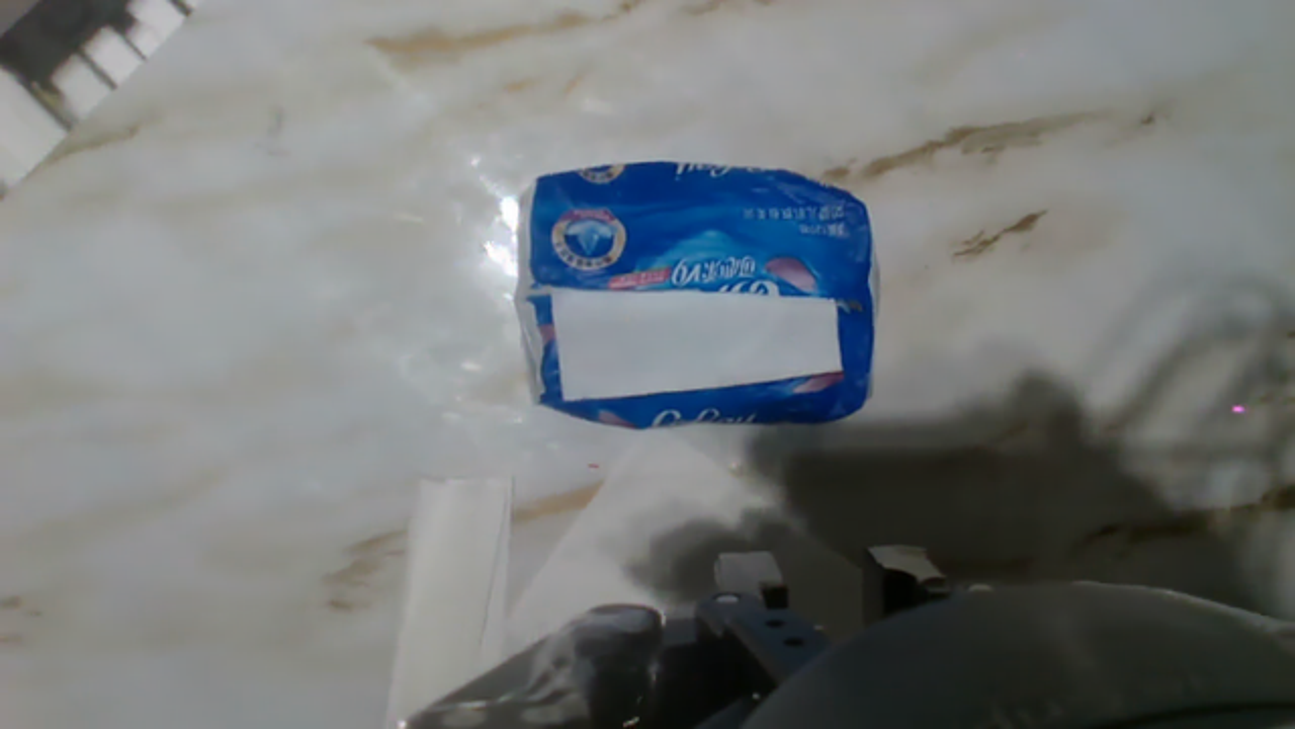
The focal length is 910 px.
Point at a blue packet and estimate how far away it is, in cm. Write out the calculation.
Location: (650, 225)
Edges: (516, 295), (877, 295)
Size in the image = 877 - 516 = 361 px
True size ≈ 14.8 cm
Depth = focal length × true size / size in the image = 910 × 14.8 / 361 = 37.3 cm
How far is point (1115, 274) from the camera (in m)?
0.421
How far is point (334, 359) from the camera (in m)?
0.408
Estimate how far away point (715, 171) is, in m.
0.390
